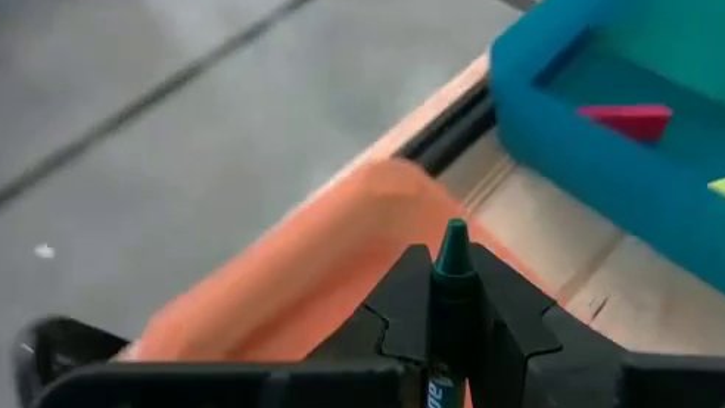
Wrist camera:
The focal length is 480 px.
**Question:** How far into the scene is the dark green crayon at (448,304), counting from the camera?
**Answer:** Along the camera's viewing axis, the dark green crayon at (448,304) is 85 mm out.

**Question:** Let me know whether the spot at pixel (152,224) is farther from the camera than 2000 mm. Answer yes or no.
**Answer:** No.

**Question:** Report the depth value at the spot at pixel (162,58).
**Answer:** Along the camera's viewing axis, the spot at pixel (162,58) is 1770 mm out.

